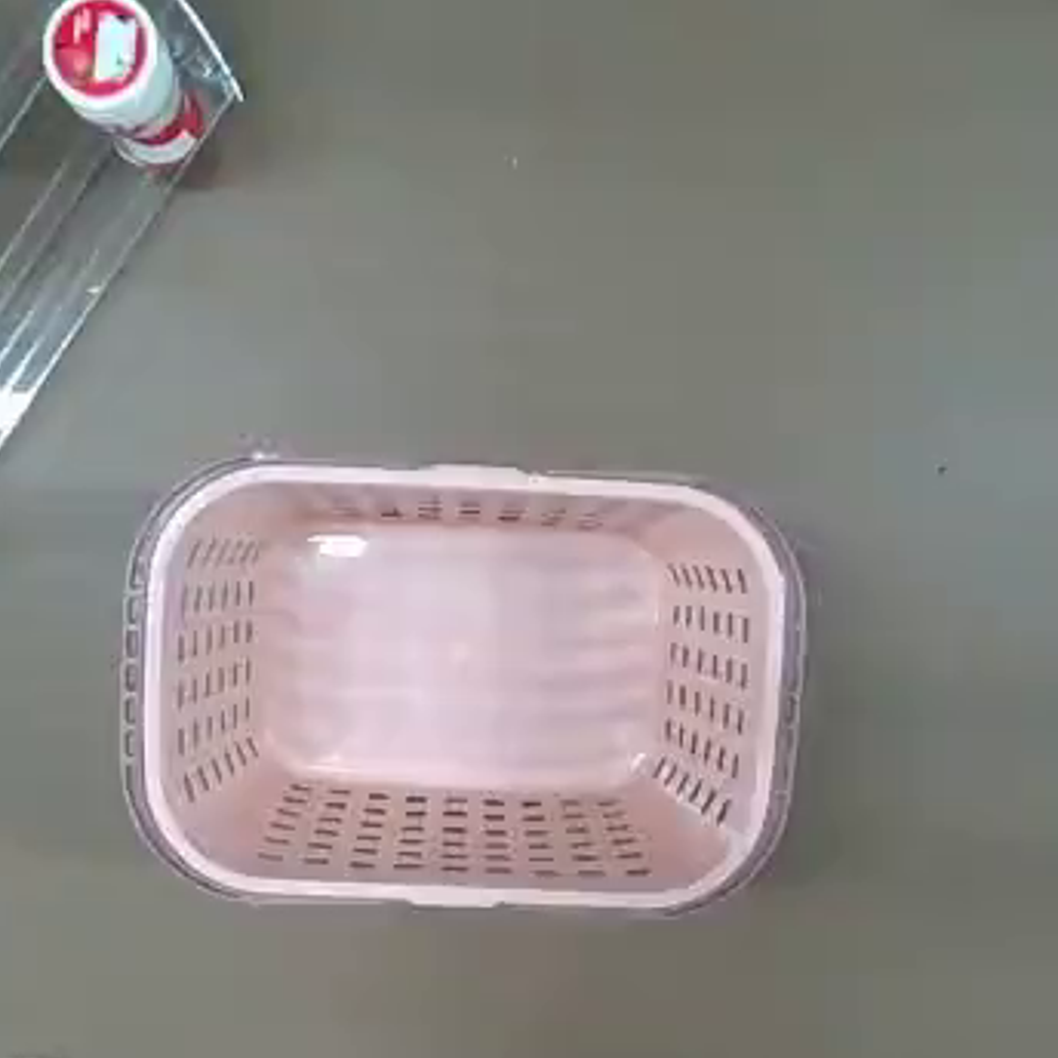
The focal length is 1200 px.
If the fingers spread to 7.9 cm, is the pink basket seen at (429, 687) narrow enough for them?
1: No
2: Yes
1
right or left: where does the pink basket seen at (429, 687) have to go to get to the small red-white bottle?
1: right
2: left
2
Moving the small red-white bottle toward the pink basket seen at (429, 687): up or down, as seen in the picture?
1: down
2: up
1
